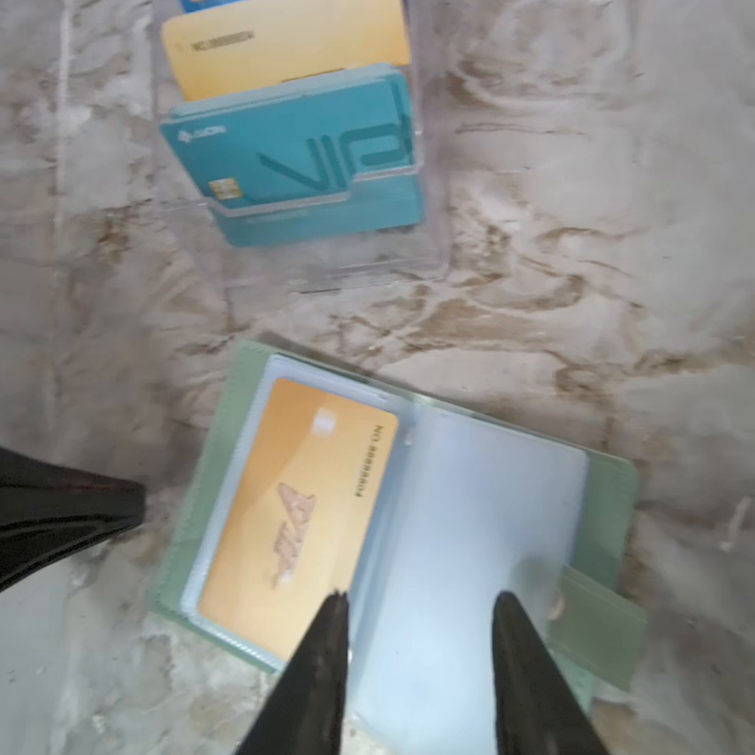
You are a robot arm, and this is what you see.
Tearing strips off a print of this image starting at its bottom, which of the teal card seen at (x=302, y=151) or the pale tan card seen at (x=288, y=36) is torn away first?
the teal card
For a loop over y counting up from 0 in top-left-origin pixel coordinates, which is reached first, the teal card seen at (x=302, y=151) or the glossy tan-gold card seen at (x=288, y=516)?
the teal card
